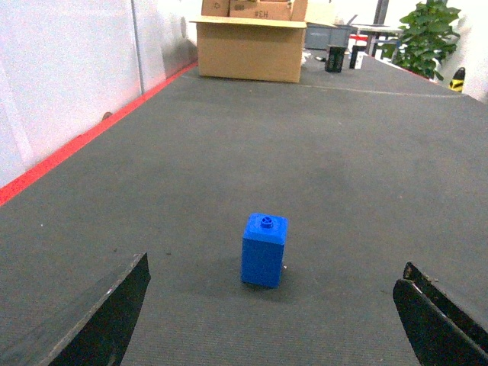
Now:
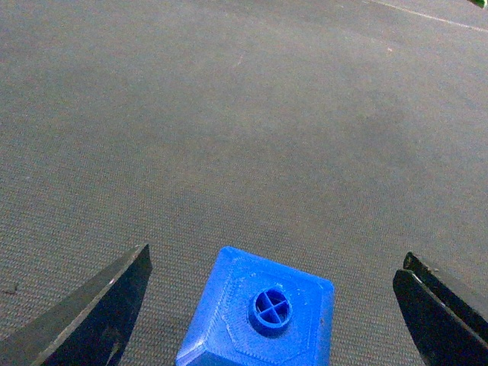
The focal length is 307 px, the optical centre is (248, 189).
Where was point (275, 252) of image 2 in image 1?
hidden
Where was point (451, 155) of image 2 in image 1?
[371, 181]
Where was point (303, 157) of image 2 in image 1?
[285, 193]
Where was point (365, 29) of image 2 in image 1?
[324, 110]
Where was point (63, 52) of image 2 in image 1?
[146, 158]
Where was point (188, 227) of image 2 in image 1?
[234, 226]
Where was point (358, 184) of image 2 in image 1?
[315, 202]
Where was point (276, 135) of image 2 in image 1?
[269, 184]
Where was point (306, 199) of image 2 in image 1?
[288, 210]
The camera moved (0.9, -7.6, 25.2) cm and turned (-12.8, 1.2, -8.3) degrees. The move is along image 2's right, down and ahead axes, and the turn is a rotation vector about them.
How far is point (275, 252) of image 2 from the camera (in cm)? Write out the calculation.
In image 1: hidden, so can't triangulate
Estimated depth ~ 20.2 cm
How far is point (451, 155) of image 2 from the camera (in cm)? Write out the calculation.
In image 1: (371, 181)
Lens distortion: small
Without the rotation = (371, 181) rotated by (12.8, -1.2, 8.3) degrees = (371, 129)
Shift in x = 371 - 451 = -80 px
Pixels from centre = 371 - 248 = 123 px
Depth = (focal length * move right - pixels from centre * move ahead) / shift = (307 * 0.9 - 123 * 25.2) / (-80) = (276.3 - 3099.6) / (-80) = -2823.3 / (-80) = 35.3 cm
